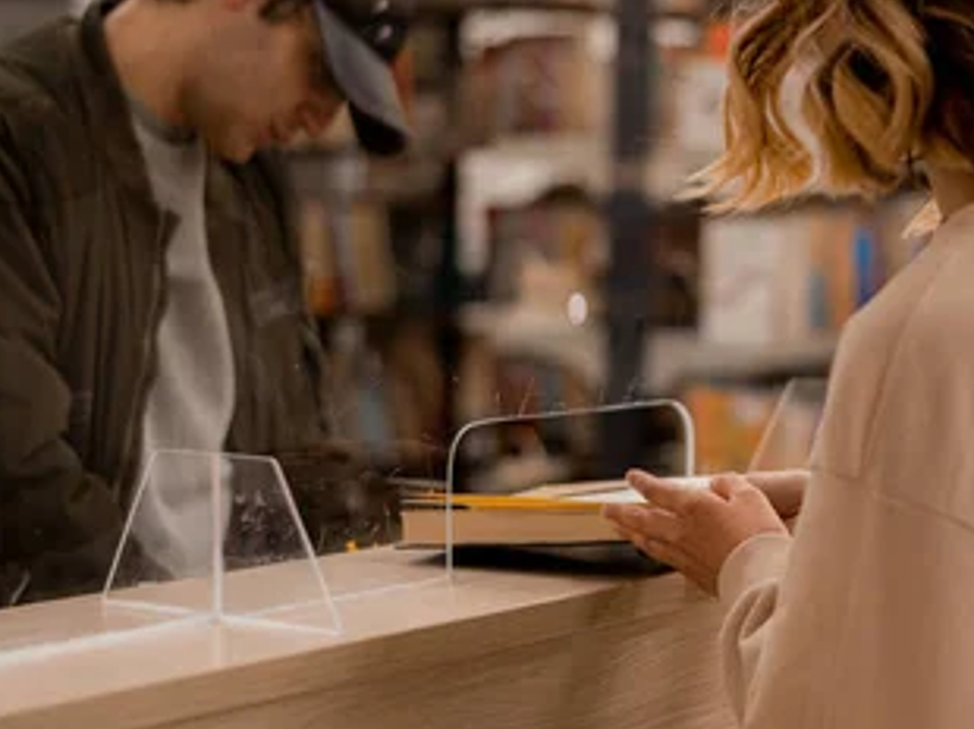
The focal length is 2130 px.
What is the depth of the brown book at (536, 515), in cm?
164.6
